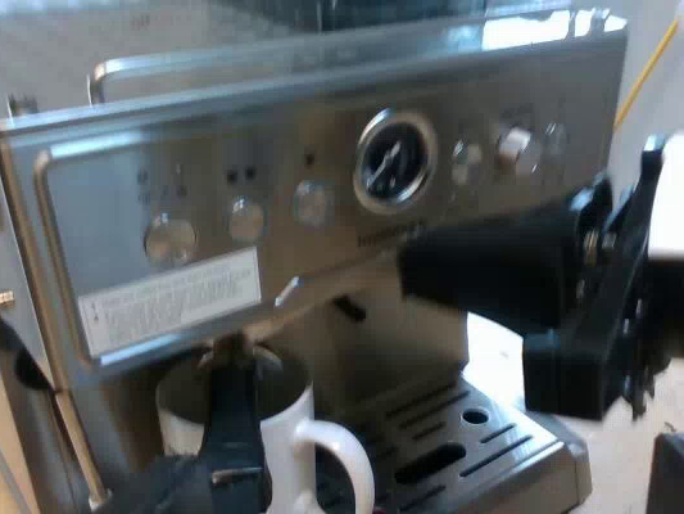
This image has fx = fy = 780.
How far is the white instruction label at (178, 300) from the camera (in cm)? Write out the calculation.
Real size ≈ 6.8 cm
Opposite edges: (83, 328), (258, 278)
Size in the image = √((258 − 83)² + (328 − 278)²) = 182 px
Depth = focal length × real size / size in the image = 780 × 6.8 / 182 = 29.1 cm
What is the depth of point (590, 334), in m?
0.19
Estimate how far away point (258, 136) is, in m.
0.29
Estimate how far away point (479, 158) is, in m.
0.36
